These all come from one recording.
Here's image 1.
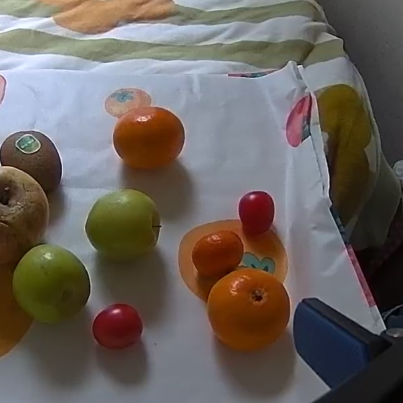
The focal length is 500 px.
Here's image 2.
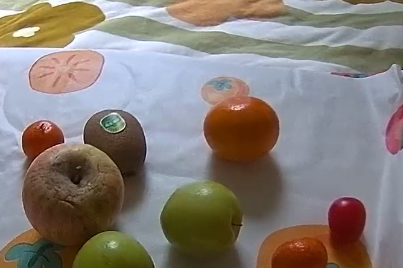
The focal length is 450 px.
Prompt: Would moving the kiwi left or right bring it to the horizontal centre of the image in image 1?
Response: Right.

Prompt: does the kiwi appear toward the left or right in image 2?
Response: Left.

